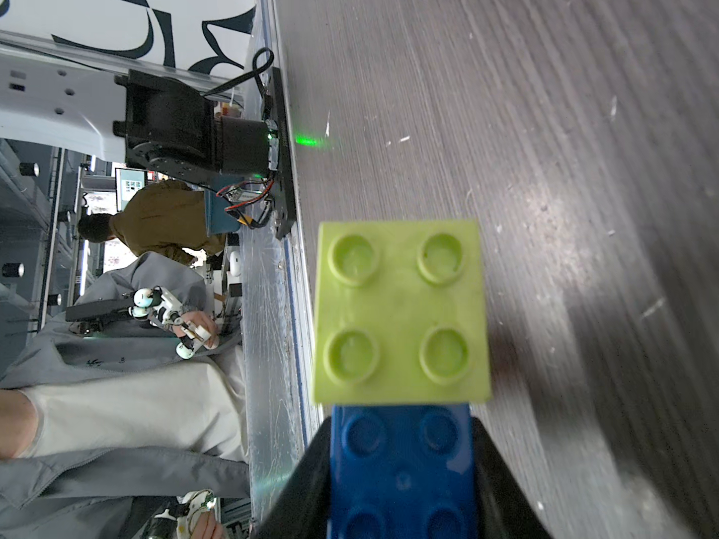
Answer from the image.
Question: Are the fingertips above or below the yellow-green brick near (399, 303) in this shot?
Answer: below

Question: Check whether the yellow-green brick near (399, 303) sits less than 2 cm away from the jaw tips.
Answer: nope

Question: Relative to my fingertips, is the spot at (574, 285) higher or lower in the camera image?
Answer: higher

